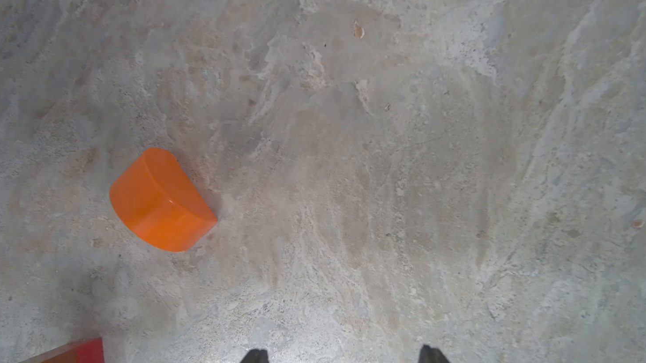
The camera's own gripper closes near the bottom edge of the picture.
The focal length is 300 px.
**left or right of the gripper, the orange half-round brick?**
Left

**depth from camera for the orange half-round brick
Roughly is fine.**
179 millimetres

